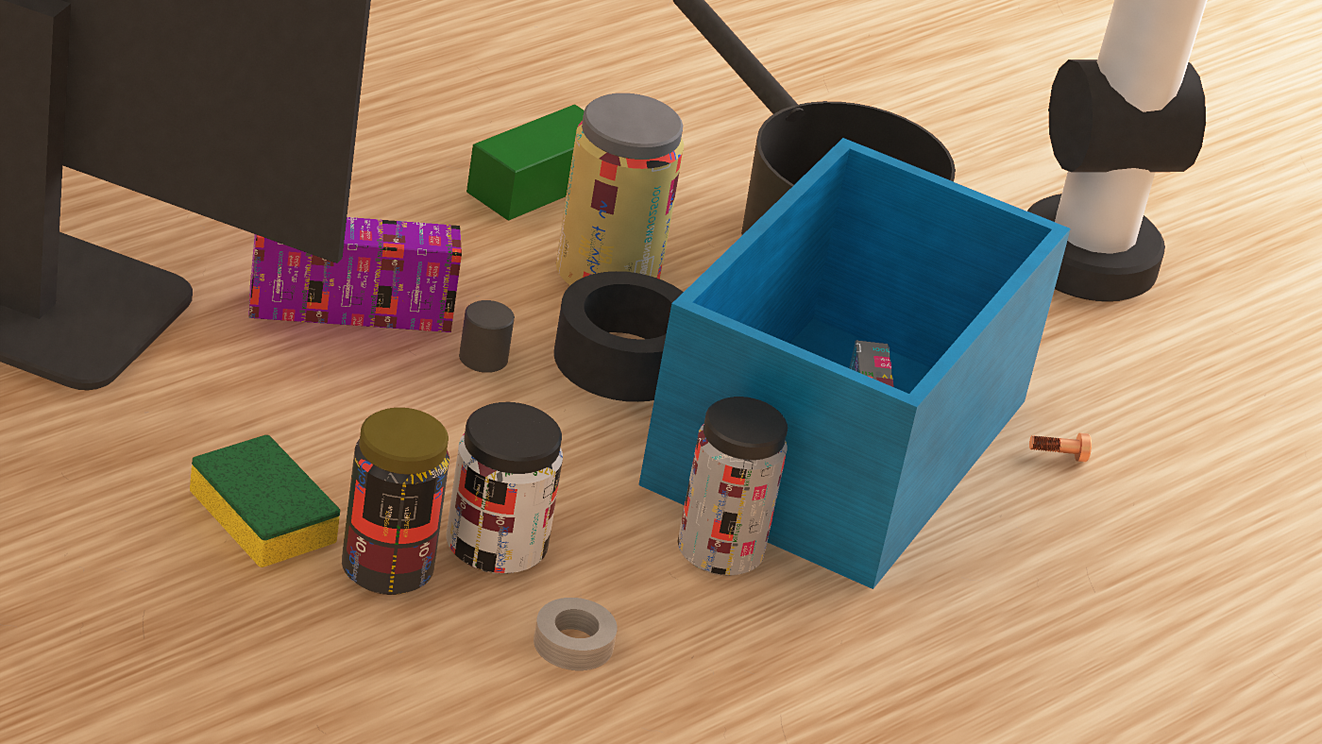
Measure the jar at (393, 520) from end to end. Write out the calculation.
Actual size ≈ 13.6 cm
Endpoints: (384, 594), (407, 408)
Size in pixels = √((407 − 384)² + (594 − 408)²) = 187 px
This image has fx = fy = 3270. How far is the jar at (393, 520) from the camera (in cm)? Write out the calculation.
Depth = focal length × actual size ÷ size in pixels = 3270 × 13.6 ÷ 187 = 237.8 cm
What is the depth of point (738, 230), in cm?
280.7
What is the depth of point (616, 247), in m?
2.653
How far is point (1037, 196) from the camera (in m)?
2.926
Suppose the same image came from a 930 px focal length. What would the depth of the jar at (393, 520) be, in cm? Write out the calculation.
Depth = focal length × actual size ÷ size in pixels = 930 × 13.6 ÷ 187 = 67.6 cm
